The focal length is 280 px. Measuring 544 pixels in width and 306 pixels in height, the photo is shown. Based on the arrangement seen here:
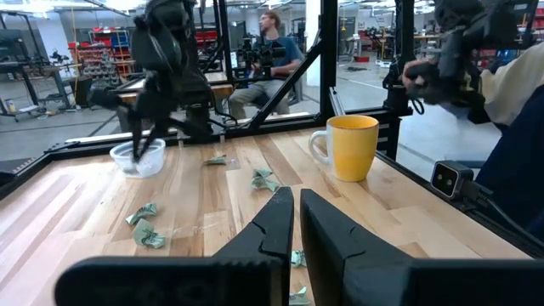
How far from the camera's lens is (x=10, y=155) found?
2.823m

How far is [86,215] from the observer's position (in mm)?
438

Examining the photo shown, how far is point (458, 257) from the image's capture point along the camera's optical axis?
1.029 ft

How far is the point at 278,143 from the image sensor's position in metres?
0.692

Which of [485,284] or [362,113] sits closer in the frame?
[485,284]

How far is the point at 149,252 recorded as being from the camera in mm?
351

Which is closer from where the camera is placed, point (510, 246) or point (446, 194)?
point (510, 246)

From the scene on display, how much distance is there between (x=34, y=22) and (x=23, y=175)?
456.9 centimetres

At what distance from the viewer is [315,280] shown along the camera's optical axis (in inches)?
3.09

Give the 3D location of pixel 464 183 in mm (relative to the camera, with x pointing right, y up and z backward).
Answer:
(272, -39, -389)

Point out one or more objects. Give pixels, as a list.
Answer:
- person [269, 38]
- clear cup [151, 165]

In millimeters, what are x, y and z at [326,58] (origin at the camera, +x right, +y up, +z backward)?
(138, 256, -722)

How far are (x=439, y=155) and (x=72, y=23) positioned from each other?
482.7cm

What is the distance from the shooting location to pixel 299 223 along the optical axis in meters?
0.383

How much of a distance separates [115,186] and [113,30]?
164.00 inches

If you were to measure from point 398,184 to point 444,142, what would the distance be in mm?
2738

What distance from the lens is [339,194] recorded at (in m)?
0.454

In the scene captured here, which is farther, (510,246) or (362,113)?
(362,113)
